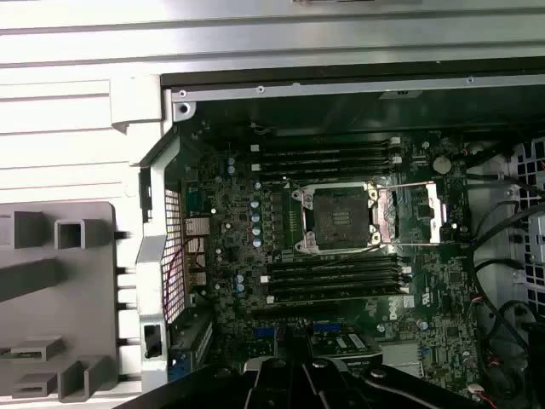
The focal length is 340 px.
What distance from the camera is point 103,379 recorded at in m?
0.356

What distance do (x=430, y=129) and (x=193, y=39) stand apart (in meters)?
0.286

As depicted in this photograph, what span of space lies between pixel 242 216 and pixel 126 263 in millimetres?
143

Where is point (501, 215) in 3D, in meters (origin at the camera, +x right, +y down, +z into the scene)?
(0.264, 0.007, 0.383)

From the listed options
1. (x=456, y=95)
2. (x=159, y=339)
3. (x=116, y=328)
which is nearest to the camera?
(x=159, y=339)

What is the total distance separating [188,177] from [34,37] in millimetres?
248

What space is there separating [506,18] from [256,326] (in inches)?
17.97

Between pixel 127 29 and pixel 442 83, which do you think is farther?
pixel 127 29

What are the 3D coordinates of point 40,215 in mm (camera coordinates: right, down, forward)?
(-255, 7, 368)

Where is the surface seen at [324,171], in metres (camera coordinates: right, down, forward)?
(0.058, -0.040, 0.364)

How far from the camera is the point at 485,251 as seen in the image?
1.243ft

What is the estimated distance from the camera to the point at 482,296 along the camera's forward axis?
35.6 centimetres

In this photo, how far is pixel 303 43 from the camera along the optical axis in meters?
0.389

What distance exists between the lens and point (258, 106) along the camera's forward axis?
0.801 ft

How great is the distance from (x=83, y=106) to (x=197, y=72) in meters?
0.239

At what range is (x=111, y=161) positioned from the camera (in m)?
0.380

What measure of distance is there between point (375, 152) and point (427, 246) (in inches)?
4.62

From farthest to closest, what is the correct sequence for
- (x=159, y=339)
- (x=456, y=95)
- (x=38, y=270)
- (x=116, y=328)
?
(x=116, y=328), (x=38, y=270), (x=456, y=95), (x=159, y=339)

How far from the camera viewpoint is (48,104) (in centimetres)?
38.0

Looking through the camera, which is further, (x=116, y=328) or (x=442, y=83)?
(x=116, y=328)

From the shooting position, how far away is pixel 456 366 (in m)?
0.363

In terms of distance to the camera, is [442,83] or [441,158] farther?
[441,158]

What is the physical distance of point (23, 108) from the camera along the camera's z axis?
1.245 feet
